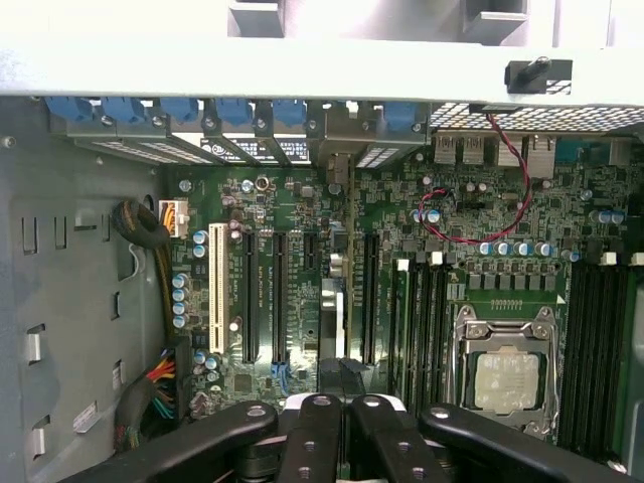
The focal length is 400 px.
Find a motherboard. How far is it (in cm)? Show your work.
Location: (444, 319)
Endpoints: (173, 275), (626, 296)
Apparent size = sqrt((626 - 173)^2 + (296 - 275)^2) = 453 px
Actual size ≈ 31.1 cm
Depth = focal length * actual size / apparent size = 400 * 31.1 / 453 = 27.5 cm
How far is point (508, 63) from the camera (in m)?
0.114
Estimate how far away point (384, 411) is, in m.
0.103
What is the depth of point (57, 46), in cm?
11.2
